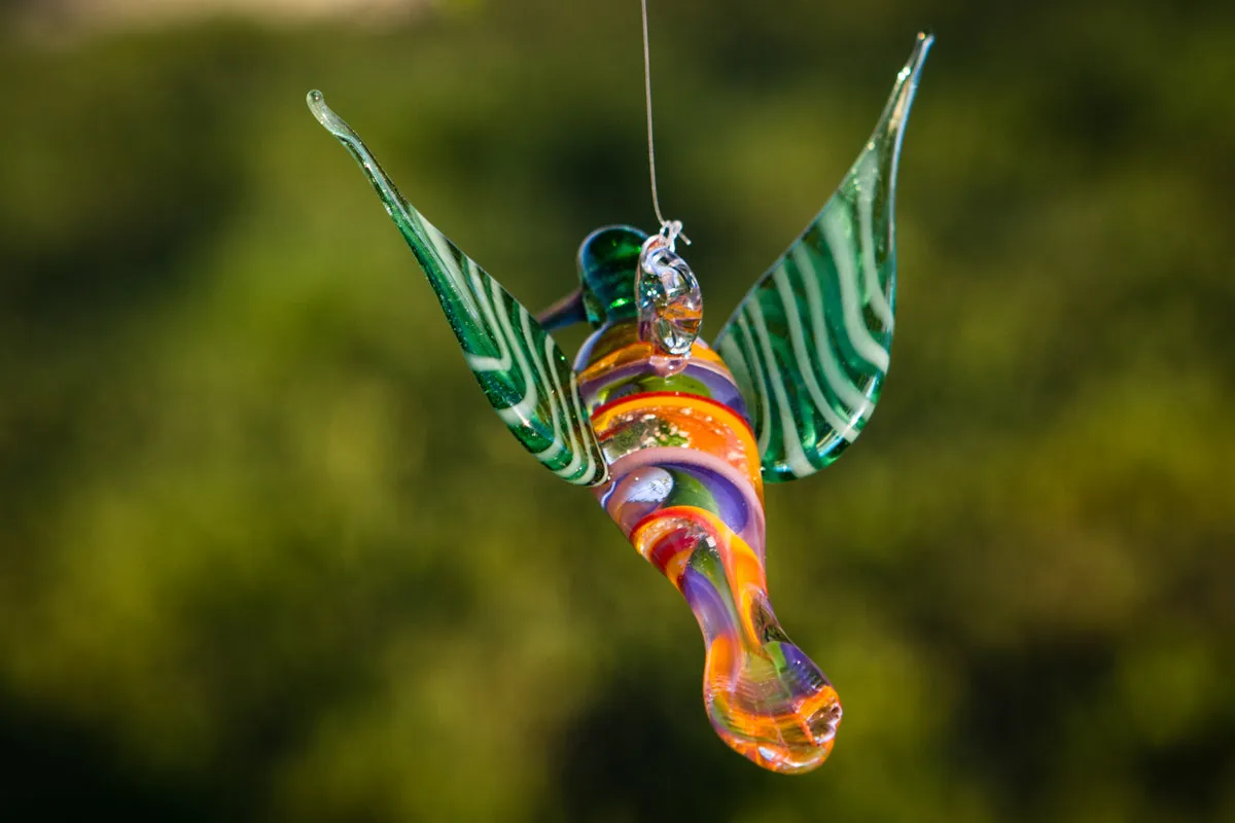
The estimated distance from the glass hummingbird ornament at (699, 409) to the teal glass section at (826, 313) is three centimetres.
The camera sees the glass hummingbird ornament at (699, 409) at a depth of thirty centimetres.
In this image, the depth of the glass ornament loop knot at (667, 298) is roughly thirty centimetres.
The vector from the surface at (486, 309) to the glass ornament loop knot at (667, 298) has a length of three centimetres.
